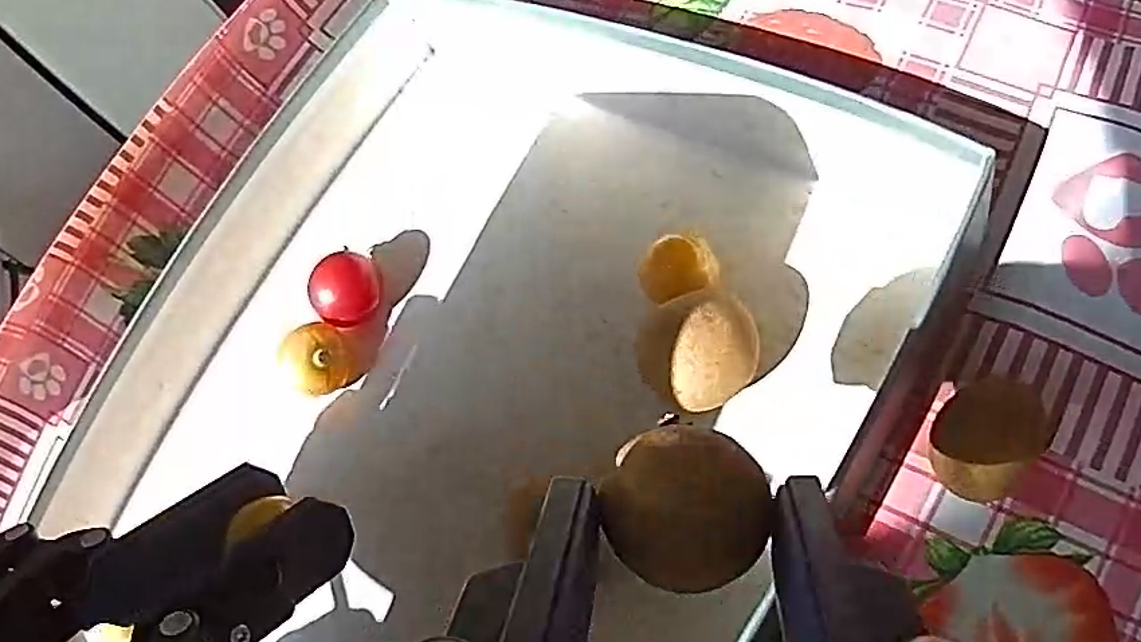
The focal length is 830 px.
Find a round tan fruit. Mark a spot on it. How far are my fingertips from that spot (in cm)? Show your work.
Where the fingertips would meet: at (686, 524), depth ≈ 12.9 cm
Round tan fruit: at (689, 509), depth ≈ 10.9 cm
Forward = object depth − fingertip depth = 10.9 − 12.9 = -2.0 cm
Right of the fingertips ≈ 0.0 cm
Down from the fingertips ≈ -0.8 cm
Total distance = √(forward² + right² + down²) = √((-2.0)² + 0.0² + (-0.8)²) = 2.2 cm
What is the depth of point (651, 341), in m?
0.182
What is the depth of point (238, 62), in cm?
25.8
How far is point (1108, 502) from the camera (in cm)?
15.9
